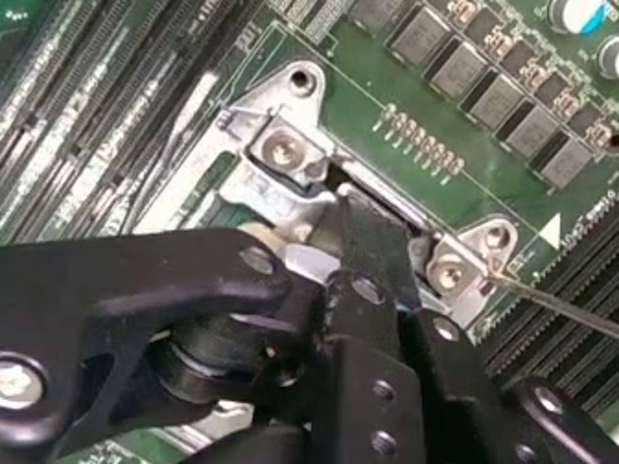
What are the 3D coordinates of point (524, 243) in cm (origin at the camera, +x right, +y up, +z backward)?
(5.0, -0.3, -16.9)

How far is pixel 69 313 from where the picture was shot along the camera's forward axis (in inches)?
3.30

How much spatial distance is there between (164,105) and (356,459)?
0.319 ft

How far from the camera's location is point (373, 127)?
0.158 m

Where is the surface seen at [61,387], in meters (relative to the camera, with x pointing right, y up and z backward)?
(-0.025, -0.016, -0.073)

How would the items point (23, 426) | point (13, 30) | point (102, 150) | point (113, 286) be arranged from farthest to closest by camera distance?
point (102, 150), point (13, 30), point (113, 286), point (23, 426)

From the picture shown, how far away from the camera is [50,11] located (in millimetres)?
145

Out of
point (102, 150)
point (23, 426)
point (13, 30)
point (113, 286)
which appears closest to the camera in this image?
point (23, 426)

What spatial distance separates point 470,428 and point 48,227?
0.343ft

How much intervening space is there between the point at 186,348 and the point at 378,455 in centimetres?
4.0

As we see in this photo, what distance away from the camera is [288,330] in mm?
115

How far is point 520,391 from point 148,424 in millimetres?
62

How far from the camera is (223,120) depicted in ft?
0.509

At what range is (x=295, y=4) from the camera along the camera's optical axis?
5.85 inches

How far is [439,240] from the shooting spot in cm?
16.3

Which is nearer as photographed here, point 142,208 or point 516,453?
point 516,453

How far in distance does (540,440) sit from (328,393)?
34 mm

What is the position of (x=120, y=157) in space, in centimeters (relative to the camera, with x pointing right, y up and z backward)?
(-4.0, 1.6, -15.7)

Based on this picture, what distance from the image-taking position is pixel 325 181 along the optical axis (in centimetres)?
16.0

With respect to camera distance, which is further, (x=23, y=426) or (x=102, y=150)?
(x=102, y=150)

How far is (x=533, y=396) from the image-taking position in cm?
12.1

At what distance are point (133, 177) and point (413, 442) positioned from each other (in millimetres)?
95
